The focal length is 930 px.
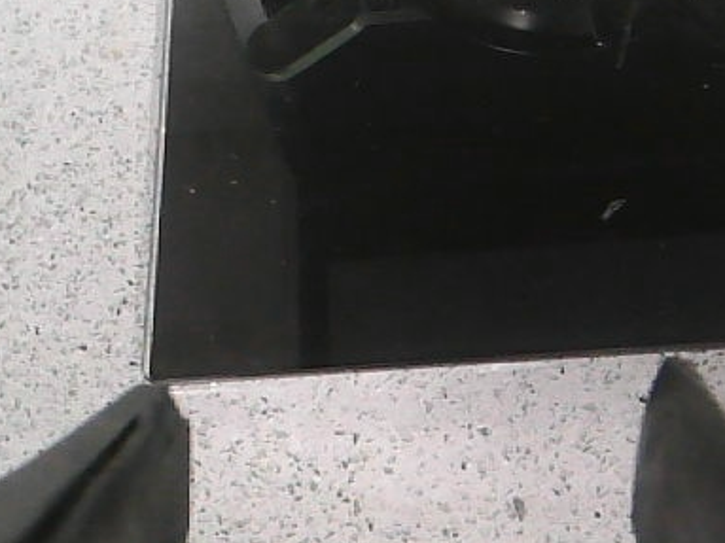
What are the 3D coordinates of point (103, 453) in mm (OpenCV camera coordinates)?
(-26, 18, 97)

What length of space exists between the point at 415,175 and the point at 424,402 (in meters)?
0.08

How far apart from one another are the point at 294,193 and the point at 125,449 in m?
0.21

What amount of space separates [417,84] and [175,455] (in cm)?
22.6

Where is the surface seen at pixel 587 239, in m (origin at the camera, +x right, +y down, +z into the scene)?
(0.071, -0.010, 0.290)

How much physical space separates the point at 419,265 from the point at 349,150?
0.05 metres

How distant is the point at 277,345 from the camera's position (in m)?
0.29

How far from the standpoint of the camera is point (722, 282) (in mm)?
279

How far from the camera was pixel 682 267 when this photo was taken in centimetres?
28.3

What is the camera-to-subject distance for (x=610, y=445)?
26.8 cm

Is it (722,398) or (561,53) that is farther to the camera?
(561,53)

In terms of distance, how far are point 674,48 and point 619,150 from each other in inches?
1.76

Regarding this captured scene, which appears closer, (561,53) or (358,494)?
(358,494)

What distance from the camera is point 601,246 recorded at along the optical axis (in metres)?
0.29

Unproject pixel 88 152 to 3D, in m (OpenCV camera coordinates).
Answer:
(-0.094, -0.041, 0.328)

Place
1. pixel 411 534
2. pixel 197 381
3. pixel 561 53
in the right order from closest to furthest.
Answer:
pixel 411 534
pixel 197 381
pixel 561 53

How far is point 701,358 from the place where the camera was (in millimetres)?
275

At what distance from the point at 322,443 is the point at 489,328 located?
6.1cm

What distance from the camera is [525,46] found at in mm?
319

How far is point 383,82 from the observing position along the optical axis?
32.1 cm

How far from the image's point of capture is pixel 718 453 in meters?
0.10

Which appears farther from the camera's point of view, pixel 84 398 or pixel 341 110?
pixel 341 110

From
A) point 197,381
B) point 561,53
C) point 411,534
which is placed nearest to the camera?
point 411,534
